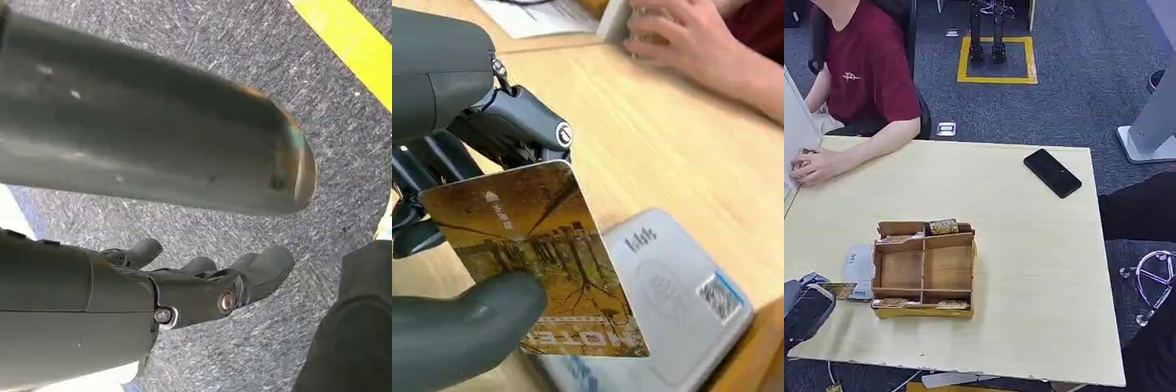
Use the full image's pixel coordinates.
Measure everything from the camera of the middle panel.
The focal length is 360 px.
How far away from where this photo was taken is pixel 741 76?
1.241 feet

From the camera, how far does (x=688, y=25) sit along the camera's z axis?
35.8 centimetres

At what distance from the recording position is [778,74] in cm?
38.0

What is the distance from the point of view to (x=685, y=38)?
36.3cm

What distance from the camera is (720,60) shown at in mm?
372

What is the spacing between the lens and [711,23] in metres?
0.357
